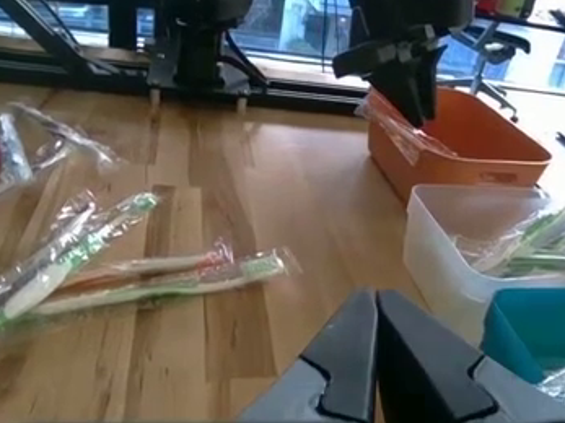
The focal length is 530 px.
Give me the depth of the spot at (254, 337). Give it in cm. Round it.
=> 35
What's the length of the vector from the spot at (412, 322) to the spot at (554, 72)? Give it in cm. Round it.
=> 418
Quick check: how far is the spot at (402, 394) from the spot at (2, 181)? Give it in cm. Round it.
=> 45
Work out how far the spot at (126, 228) is from the camera's viewpoint. Give it in cm. Round it.
=> 43
Any idea how far the spot at (126, 228) is from the spot at (48, 223)? Give it in cm. Round it.
=> 6
Guess how far the spot at (48, 223) is from the lens. Give it in cm. Round it.
=> 42
Give me the depth of the spot at (412, 322). Give it in cm. Round it.
=> 8
Which one is closer to the lens, the spot at (402, 394) or the spot at (554, 72), in this image?
=> spot at (402, 394)
